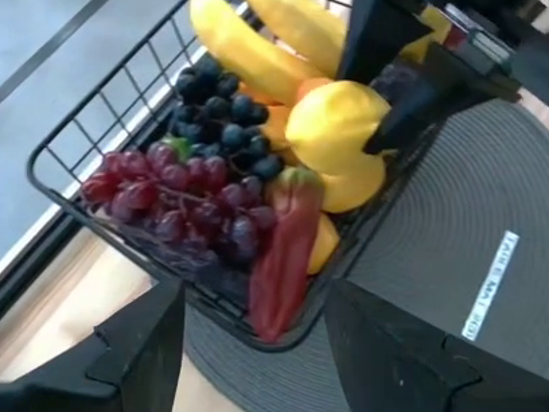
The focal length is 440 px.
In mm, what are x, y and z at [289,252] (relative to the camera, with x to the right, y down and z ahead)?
(10, 32, 299)

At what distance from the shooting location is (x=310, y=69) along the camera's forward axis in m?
0.357

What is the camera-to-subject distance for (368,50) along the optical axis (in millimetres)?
289

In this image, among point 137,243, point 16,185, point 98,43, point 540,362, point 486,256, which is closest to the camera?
point 137,243

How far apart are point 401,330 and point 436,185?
337 mm

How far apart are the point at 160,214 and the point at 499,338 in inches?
10.29

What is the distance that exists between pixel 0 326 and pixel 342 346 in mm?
371

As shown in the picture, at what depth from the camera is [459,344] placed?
0.245 ft

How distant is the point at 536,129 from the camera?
1.354 ft

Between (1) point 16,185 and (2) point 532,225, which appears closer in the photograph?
(2) point 532,225

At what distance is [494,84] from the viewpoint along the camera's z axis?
0.243 meters

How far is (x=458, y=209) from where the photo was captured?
382mm

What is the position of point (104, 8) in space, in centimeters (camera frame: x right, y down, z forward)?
(-72.3, -83.7, 180.3)

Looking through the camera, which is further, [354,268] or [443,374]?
[354,268]

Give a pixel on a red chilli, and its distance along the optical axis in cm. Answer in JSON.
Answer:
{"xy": [281, 252], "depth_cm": 29.8}

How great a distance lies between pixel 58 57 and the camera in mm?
1694

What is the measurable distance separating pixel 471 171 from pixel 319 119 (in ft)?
0.583

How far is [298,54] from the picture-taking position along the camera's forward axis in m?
0.364
